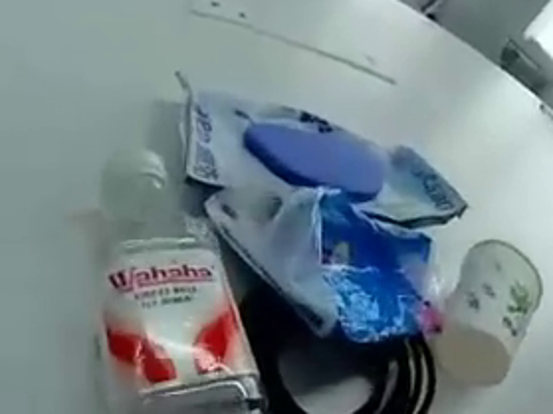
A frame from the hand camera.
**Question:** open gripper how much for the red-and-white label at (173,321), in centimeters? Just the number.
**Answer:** 4.5

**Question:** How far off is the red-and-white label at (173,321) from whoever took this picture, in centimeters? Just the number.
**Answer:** 13.1

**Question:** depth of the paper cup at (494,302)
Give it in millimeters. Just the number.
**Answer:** 227

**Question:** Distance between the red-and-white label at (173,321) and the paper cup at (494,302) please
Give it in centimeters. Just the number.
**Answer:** 19.5

